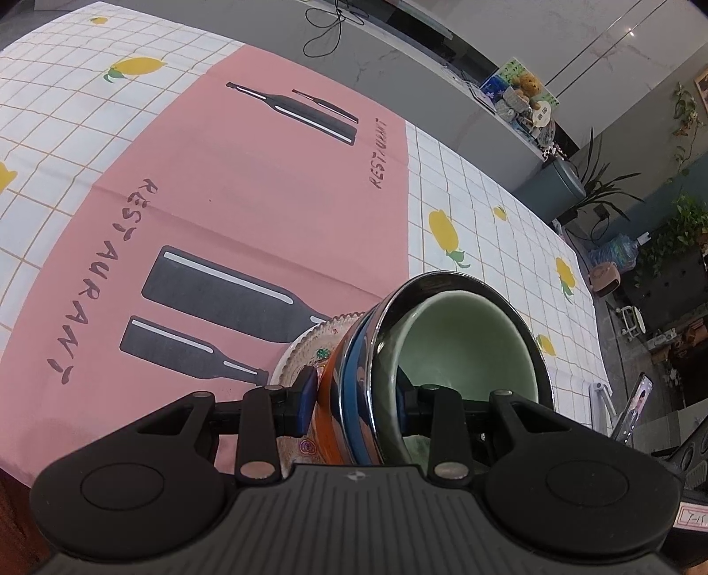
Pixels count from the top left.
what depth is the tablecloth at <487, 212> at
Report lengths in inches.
approximately 18.4 inches

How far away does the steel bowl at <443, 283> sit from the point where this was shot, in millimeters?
approximately 151 millimeters

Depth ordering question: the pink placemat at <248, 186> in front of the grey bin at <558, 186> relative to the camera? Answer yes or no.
yes

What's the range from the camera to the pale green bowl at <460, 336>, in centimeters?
approximately 16.3 centimeters

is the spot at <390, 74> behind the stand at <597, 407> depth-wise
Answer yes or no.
yes

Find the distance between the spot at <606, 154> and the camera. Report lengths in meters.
approximately 1.429 meters

